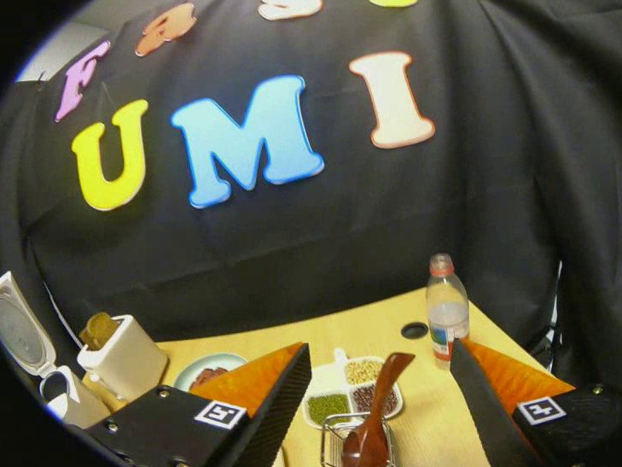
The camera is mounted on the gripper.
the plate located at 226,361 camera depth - 52.2 centimeters
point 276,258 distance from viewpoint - 70.0 centimeters
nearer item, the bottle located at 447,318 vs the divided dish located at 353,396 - the bottle
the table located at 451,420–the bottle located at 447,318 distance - 16.9 centimeters
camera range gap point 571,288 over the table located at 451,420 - 18.4 centimeters
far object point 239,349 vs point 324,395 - point 239,349
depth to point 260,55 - 58.4 centimeters
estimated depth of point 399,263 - 70.3 centimeters
